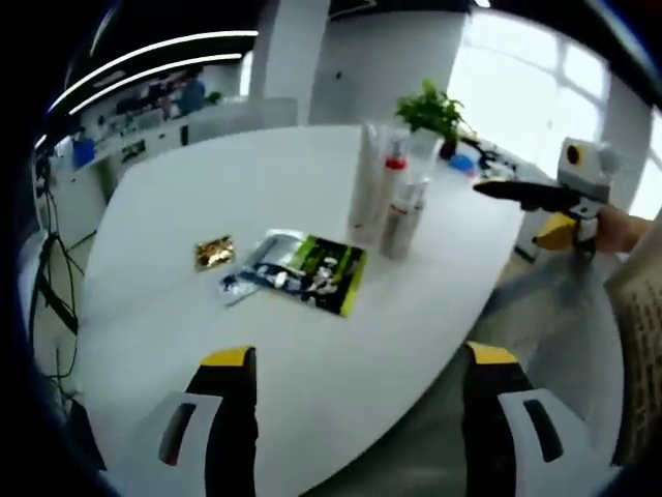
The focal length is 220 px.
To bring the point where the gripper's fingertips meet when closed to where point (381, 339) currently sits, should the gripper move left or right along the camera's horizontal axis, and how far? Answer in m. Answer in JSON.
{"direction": "right", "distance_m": 0.034}

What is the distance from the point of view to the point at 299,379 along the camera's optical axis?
179 millimetres

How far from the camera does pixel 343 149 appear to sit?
74.9 centimetres

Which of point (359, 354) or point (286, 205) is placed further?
point (286, 205)

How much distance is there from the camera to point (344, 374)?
0.628 feet

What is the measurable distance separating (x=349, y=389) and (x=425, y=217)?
375mm

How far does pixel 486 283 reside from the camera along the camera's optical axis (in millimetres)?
321

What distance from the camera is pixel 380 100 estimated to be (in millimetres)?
2245

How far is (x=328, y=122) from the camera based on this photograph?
287.2cm

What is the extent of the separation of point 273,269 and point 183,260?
149 mm

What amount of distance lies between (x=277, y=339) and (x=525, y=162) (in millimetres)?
2306

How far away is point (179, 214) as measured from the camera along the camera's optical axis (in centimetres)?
32.9

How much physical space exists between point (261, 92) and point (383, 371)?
2854mm

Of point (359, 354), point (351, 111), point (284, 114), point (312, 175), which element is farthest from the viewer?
point (351, 111)

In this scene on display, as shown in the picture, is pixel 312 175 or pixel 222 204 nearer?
pixel 222 204

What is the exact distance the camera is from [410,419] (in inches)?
6.42

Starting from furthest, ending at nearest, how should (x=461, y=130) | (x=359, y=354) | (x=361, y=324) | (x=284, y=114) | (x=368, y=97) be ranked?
1. (x=368, y=97)
2. (x=284, y=114)
3. (x=461, y=130)
4. (x=361, y=324)
5. (x=359, y=354)

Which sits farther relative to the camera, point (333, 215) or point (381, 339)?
point (333, 215)

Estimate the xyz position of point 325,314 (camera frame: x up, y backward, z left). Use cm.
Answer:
(-6.7, -24.1, 3.1)

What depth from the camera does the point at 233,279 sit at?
0.248 metres

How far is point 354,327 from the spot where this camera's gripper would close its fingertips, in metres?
0.114

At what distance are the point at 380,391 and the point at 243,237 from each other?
0.284m

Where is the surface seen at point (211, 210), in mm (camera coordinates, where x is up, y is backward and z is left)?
(84, -353, 270)

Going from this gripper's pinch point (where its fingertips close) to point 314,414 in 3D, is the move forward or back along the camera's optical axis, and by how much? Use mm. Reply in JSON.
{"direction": "forward", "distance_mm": 32}

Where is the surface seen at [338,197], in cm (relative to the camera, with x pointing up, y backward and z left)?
(12.0, -45.1, 2.9)

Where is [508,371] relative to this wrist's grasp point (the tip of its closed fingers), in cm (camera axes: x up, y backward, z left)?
(-0.1, 5.6, -7.1)

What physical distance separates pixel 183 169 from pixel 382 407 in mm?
759
